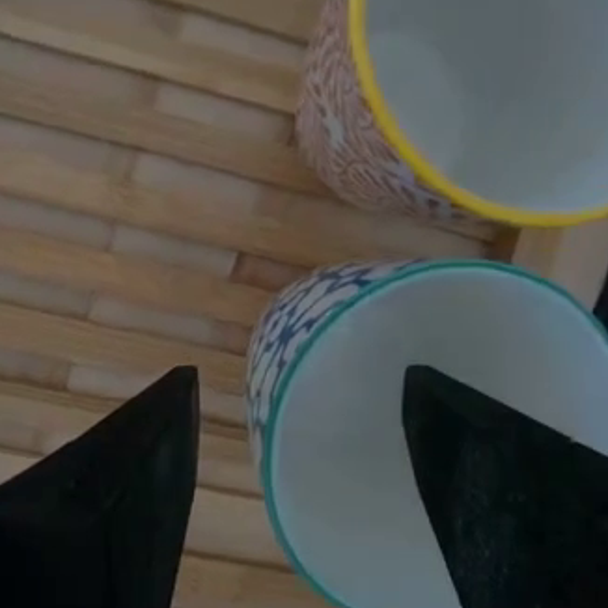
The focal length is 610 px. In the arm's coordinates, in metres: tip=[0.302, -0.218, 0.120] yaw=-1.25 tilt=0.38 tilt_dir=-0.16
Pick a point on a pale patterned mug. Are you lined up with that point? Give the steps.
Pale patterned mug: at (562, 105)
Going straight down, the gripper lands at: (290, 382)
Offset right in the picture ~ 0.073 m
Offset up in the picture ~ 0.063 m
Picture right, in the arm's axes = (cos(yaw), sin(yaw)) = (cos(-1.25), sin(-1.25)) = (0.315, -0.949)
Picture up, in the arm's axes = (-sin(yaw), cos(yaw)) = (0.949, 0.315)
Move = offset right * picture right + offset up * picture up = 0.073 * (0.315, -0.949) + 0.063 * (0.949, 0.315) = (0.083, -0.049) m
New position = tip + move = (0.302, -0.218) + (0.083, -0.049) = (0.385, -0.267) m
Length of the move = sqrt(0.083**2 + (-0.049)**2) = 0.096 m
Lined up (within 0.02 m)? 0.096 >= 0.02, so no
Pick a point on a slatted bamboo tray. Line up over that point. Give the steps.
Slatted bamboo tray: at (90, 209)
Going straight down, the gripper lands at: (290, 382)
Offset right in the picture ~ -0.049 m
Offset up in the picture ~ 0.048 m
Picture right, in the arm's axes = (cos(yaw), sin(yaw)) = (cos(-1.25), sin(-1.25)) = (0.315, -0.949)
Picture up, in the arm's axes = (-sin(yaw), cos(yaw)) = (0.949, 0.315)
Move = offset right * picture right + offset up * picture up = -0.049 * (0.315, -0.949) + 0.048 * (0.949, 0.315) = (0.030, 0.062) m
New position = tip + move = (0.302, -0.218) + (0.030, 0.062) = (0.332, -0.156) m
Length of the move = sqrt(0.030**2 + 0.062**2) = 0.069 m
Lined up already (within 0.02 m)? 0.069 >= 0.02, so no
